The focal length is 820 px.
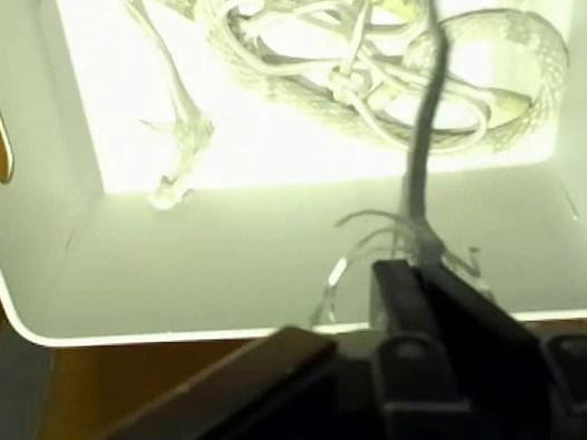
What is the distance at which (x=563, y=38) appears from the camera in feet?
1.815

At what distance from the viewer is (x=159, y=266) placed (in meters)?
0.557

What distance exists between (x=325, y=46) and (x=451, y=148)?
0.395ft

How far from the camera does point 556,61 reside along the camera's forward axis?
0.552 m

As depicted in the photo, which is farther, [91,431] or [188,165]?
[188,165]

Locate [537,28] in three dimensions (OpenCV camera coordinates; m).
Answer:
(0.160, -0.126, 0.541)

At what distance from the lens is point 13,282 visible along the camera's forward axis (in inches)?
19.80

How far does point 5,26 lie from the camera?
496 millimetres

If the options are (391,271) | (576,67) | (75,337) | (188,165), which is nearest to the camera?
(391,271)

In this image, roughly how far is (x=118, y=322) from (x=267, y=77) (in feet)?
0.640

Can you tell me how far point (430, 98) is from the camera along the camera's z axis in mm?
566

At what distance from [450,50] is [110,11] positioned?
0.233 metres

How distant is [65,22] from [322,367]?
496 millimetres

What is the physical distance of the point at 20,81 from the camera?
516 millimetres

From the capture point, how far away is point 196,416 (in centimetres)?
10.8

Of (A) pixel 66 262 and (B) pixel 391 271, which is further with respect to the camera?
(A) pixel 66 262

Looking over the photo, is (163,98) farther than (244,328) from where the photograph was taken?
Yes

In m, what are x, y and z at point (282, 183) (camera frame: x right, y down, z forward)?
(-0.008, -0.028, 0.625)

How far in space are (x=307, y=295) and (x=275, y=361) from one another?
1.319 ft

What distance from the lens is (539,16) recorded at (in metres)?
0.541

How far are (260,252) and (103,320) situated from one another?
118 mm

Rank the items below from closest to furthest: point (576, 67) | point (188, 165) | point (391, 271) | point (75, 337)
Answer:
point (391, 271) → point (75, 337) → point (576, 67) → point (188, 165)

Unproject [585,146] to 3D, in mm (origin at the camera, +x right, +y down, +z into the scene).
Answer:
(193, -49, 542)
